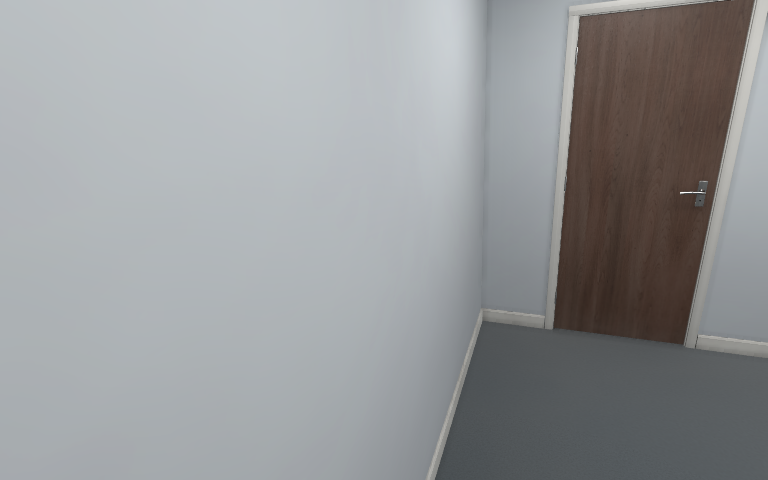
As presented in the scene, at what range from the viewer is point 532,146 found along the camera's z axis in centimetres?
263.9

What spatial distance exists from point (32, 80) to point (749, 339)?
11.285 ft

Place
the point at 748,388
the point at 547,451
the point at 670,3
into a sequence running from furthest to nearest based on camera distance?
the point at 748,388, the point at 670,3, the point at 547,451

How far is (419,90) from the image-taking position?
4.372 ft

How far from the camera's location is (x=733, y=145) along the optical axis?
2.27m

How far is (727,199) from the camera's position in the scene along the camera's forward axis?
93.19 inches

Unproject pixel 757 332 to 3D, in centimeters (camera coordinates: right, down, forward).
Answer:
(225.9, 55.9, 253.4)

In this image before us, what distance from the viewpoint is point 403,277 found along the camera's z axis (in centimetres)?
130.5

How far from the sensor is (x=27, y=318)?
13.77 inches

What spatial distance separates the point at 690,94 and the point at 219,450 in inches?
108.57

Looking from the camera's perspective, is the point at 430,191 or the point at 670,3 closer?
the point at 430,191

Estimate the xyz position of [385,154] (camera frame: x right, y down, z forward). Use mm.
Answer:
(4, -223, 1092)

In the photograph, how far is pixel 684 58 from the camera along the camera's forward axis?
2231mm

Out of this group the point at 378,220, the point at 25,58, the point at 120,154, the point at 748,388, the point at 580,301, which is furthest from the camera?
the point at 580,301

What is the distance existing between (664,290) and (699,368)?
48.3 cm

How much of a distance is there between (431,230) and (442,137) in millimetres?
379

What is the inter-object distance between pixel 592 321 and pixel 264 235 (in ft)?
9.22

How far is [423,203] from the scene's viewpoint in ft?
4.80

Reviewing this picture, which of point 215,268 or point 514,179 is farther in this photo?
point 514,179

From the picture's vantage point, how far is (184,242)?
1.633 ft

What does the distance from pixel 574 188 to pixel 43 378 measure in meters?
2.75

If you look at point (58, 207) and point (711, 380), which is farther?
point (711, 380)

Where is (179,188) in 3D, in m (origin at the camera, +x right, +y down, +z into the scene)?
(-0.237, -0.060, 0.486)
